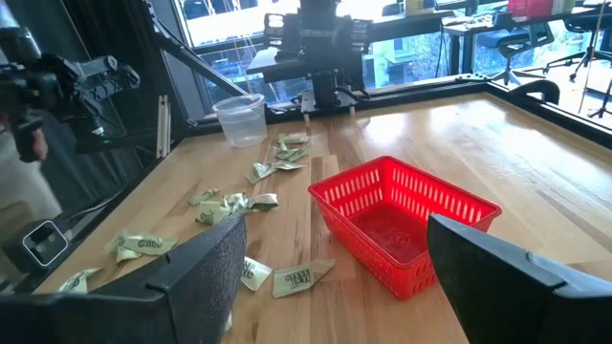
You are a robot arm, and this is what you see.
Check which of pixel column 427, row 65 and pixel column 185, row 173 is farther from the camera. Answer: pixel column 427, row 65
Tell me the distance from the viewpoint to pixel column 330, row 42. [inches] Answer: 20.9
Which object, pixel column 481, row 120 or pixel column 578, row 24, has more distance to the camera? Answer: pixel column 578, row 24
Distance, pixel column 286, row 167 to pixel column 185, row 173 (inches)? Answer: 7.7
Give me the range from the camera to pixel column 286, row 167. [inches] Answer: 20.2
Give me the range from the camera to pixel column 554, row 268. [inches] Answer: 2.6
